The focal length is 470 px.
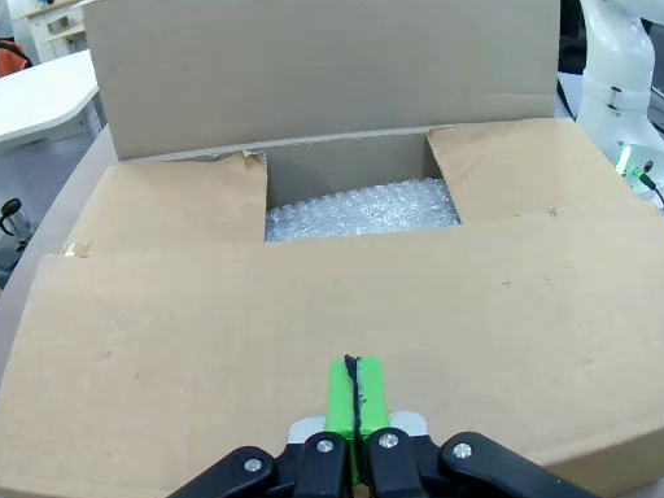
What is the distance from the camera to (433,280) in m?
0.194

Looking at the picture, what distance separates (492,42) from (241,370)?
0.283 m

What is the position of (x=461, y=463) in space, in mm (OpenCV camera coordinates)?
(28, 46, 91)

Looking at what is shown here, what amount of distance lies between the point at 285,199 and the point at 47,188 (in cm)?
243.8

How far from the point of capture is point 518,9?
0.291m

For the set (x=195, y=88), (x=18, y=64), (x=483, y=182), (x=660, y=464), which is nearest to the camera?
(x=660, y=464)

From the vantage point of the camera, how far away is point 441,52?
31.1 cm

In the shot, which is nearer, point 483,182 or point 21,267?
point 483,182

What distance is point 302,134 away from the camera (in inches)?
13.50

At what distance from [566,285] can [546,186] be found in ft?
0.354

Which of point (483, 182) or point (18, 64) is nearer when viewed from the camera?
point (483, 182)

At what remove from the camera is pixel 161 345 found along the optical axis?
17.8 centimetres

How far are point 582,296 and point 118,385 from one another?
0.195 meters

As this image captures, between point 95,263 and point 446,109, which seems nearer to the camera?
point 95,263

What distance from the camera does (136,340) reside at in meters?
0.180

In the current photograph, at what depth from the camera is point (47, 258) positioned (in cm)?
22.5

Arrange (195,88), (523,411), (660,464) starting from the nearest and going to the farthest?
(523,411), (660,464), (195,88)

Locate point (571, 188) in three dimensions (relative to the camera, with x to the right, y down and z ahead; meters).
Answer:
(0.151, -0.038, 0.269)

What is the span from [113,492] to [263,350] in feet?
0.258

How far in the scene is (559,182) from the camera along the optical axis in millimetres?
276

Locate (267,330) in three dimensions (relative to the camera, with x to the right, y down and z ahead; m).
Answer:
(-0.025, 0.032, 0.181)

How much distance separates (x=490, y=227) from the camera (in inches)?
8.43

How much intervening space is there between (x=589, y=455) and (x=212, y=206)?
24.1 cm
